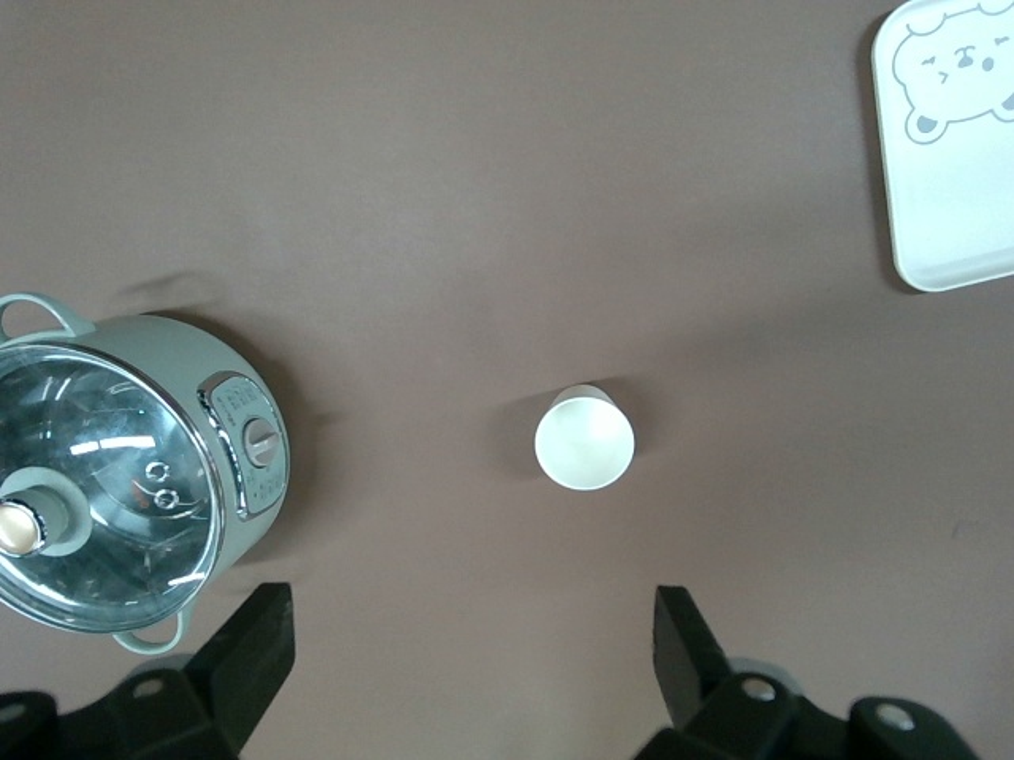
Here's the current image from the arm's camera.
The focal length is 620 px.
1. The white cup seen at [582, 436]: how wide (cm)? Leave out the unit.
7.6
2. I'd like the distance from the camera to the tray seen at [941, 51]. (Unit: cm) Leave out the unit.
46.5
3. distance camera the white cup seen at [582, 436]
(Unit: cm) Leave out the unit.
48.3
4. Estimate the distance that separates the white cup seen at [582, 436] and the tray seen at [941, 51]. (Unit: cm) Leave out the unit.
40.2
